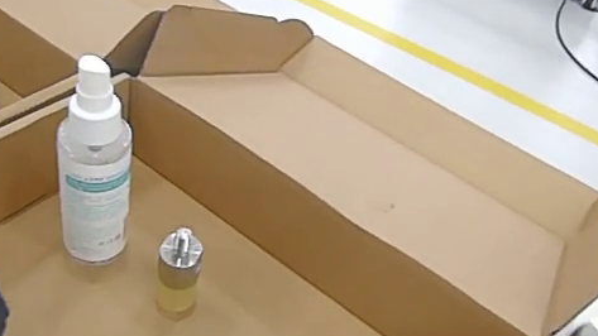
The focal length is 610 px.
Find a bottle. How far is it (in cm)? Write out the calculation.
Location: (96, 186)
Opposite edges: (57, 159), (132, 159)
Size in pixels = 132 - 57 = 75 px
True size: about 4.0 cm
Distance = focal length * true size / size in pixels = 610 * 4.0 / 75 = 32.5 cm
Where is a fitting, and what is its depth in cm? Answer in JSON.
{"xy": [180, 274], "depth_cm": 35.1}
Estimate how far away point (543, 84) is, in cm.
200.7
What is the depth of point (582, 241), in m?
0.468
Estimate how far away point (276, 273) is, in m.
0.422
